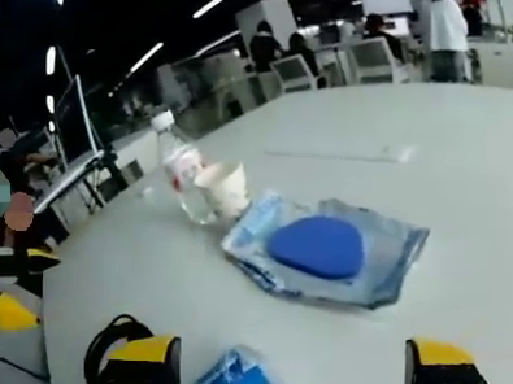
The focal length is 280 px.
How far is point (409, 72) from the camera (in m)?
2.251
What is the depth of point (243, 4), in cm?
399.4
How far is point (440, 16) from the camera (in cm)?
162.0
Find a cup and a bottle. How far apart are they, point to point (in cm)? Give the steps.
Cup: at (229, 195), depth ≈ 32.5 cm
Bottle: at (181, 157), depth ≈ 34.9 cm
Gap in the image plane ≈ 9.3 cm
Depth gap = 34.9 − 32.5 = 2.4 cm
Distance = √(gap in the image plane² + depth gap²) = √(9.3² + 2.4²) = 9.6 cm
